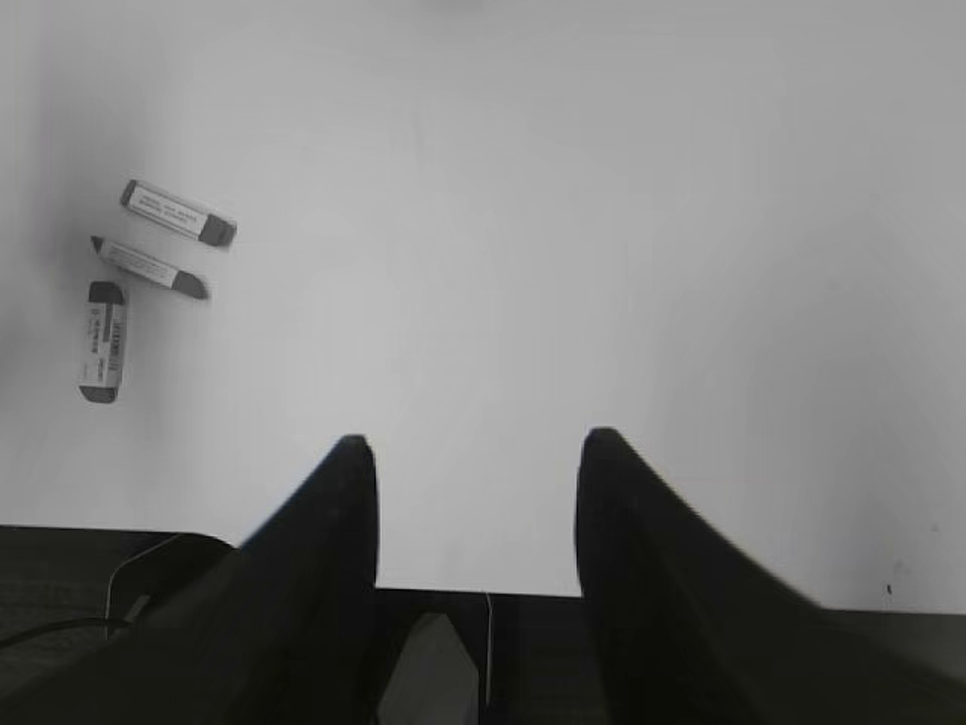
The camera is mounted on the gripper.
(1) If you kept only the pixel columns with index below width / 2, would the eraser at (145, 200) still be visible?
Options: yes | no
Solution: yes
(2) A hand reaching in from which edge of the photo is more likely to knock the eraser, right or left?
Options: left | right
Solution: left
